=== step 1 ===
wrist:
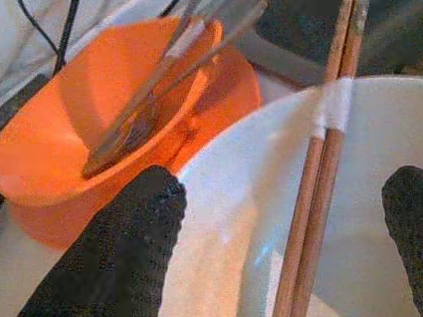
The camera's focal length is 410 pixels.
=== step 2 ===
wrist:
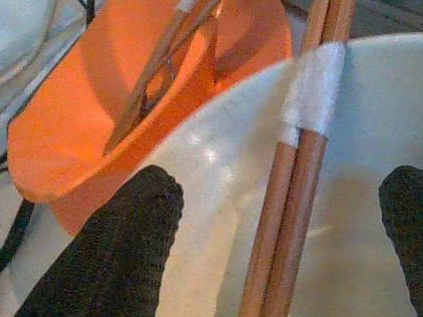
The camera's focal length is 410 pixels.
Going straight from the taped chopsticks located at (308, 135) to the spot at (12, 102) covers 40 centimetres.
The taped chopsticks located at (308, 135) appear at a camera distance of 10 centimetres.
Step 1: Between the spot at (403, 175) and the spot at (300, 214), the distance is 6 centimetres.
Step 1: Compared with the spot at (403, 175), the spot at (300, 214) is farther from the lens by 5 centimetres.
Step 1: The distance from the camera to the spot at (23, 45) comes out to 42 centimetres.
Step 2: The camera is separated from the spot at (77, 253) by 7 centimetres.
